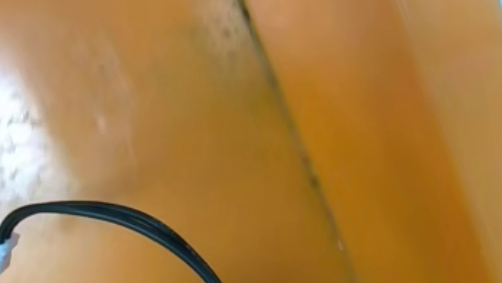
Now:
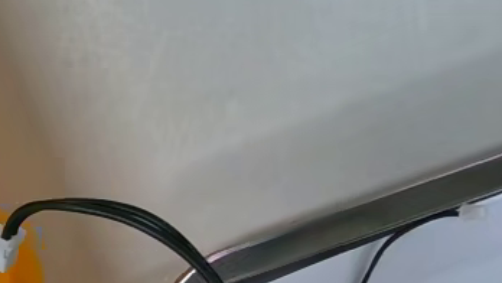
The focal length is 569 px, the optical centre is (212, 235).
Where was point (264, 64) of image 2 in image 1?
out of view
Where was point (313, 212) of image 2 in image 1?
out of view
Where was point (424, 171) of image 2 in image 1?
out of view
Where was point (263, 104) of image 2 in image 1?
out of view
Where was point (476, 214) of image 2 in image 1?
out of view
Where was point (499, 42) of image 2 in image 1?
out of view
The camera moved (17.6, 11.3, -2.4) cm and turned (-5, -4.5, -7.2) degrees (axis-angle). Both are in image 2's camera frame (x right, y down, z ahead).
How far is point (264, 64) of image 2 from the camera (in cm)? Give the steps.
Match in image 1: out of view, so can't triangulate
Estimated depth ≈ 20.5 cm
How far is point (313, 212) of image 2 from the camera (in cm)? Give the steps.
Match in image 1: out of view, so can't triangulate
Estimated depth ≈ 22.1 cm
